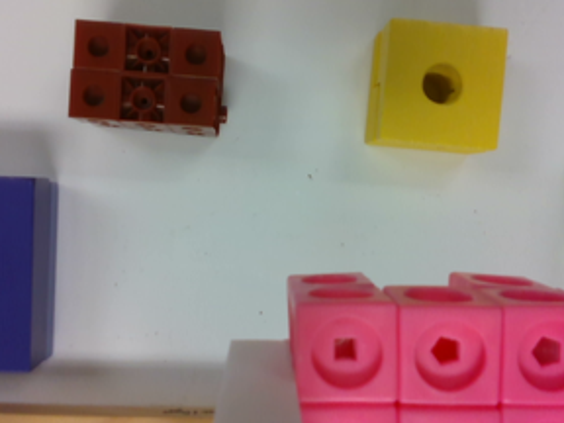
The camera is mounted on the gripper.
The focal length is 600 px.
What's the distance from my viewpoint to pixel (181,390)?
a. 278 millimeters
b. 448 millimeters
a
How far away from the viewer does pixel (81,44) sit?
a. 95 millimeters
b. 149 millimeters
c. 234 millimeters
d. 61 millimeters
c
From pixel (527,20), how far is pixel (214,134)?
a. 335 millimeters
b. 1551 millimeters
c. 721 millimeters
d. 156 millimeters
d
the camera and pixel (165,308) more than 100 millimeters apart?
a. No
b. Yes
b
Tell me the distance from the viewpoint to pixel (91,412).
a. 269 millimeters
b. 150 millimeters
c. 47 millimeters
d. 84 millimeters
a
